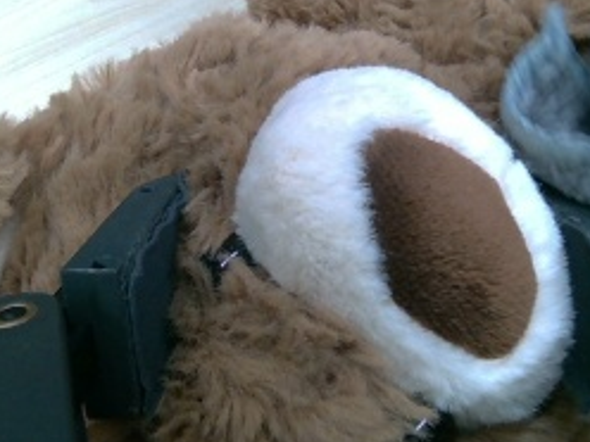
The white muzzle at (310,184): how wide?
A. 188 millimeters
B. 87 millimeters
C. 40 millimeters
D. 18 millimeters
C
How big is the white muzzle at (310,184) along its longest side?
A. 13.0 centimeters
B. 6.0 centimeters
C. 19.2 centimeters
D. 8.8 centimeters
B
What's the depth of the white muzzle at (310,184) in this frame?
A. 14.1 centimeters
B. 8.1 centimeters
B
